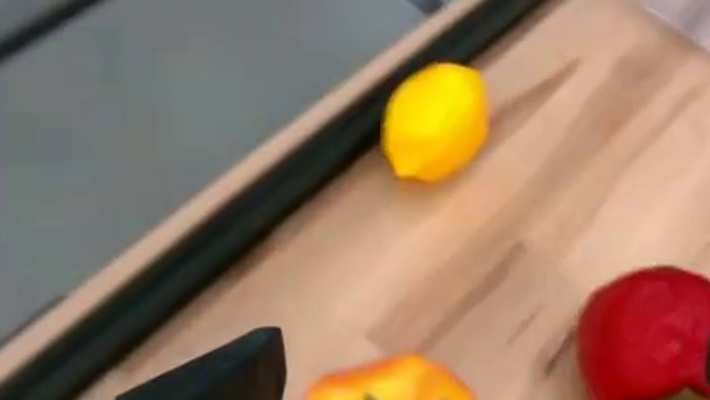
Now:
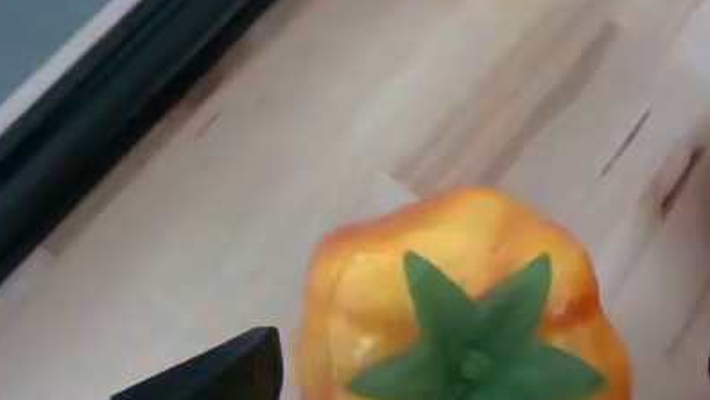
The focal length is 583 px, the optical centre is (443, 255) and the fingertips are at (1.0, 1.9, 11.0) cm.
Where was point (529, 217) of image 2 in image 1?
[440, 377]
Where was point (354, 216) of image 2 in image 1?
[337, 364]
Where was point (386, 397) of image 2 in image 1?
out of view
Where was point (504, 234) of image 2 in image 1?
[423, 386]
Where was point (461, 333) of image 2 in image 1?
out of view
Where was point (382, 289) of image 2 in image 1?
out of view
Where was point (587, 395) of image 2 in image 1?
out of view
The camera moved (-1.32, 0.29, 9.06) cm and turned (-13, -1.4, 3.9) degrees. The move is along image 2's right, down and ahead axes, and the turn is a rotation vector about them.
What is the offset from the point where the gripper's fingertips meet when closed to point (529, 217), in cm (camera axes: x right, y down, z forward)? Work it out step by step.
Match in image 1: (440, 377)
Lens distortion: small
Corrected for the turn = (440, 377) rotated by (13, 1.4, -3.9) degrees = (458, 243)
Disparity in x = 458 - 529 = -71 px
Pixels from centre = 458 - 443 = 15 px
Depth = (focal length * move right - pixels from centre * move ahead) / disparity = (583 * (-1.32) - 15 * 9.06) / (-71) = (-769.56 - 135.9) / (-71) = -905.46 / (-71) = 12.8 cm
Right of the camera = (x - centre x) * depth / focal length = (529 - 443) * 12.8 / 583 = 1.9 cm
Down from the camera = (y - centre y) * depth / focal length = (217 - 255) * 12.8 / 583 = -0.8 cm
From the fingertips = (right, down, depth) - fingertips = (1.9, -0.8, 12.8) - (1.0, 1.9, 11.0) = (0.9, -2.7, 1.8) cm
Between the fingers? no
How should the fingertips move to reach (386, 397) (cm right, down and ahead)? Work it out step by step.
Match in image 1: out of view, so can't triangulate
Estimated depth: about 11.4 cm
Right of the camera = (x - centre x) * depth / focal length = (386 - 443) * 11.4 / 583 = -1.1 cm
Down from the camera = (y - centre y) * depth / focal length = (397 - 255) * 11.4 / 583 = 2.8 cm
From the fingertips = (right, down, depth) - fingertips = (-1.1, 2.8, 11.4) - (1.0, 1.9, 11.0) = (-2.1, 0.9, 0.4) cm
Between the fingers? maybe
